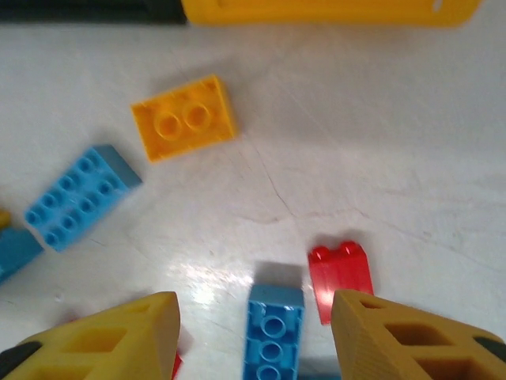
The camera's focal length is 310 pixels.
Q1. Swinging the camera to the left, is the small red lego at pixel (340, 274) lost from view earlier or later than the middle of the current shot?
A1. earlier

Q2. If the gripper's shell got scuffed by the small red lego at pixel (340, 274), which side, right or left in the camera's view, would the scuff least likely be on?
A2. left

